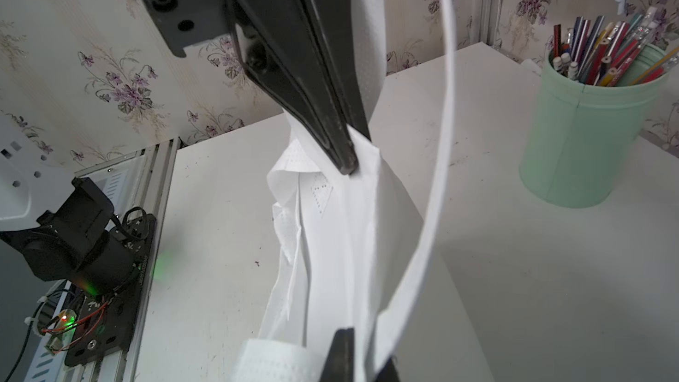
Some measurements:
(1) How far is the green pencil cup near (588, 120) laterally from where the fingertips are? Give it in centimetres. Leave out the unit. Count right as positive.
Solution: 22.9
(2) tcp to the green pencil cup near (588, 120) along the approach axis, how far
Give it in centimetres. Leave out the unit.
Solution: 23.4
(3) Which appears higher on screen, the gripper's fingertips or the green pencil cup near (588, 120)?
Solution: the green pencil cup near (588, 120)
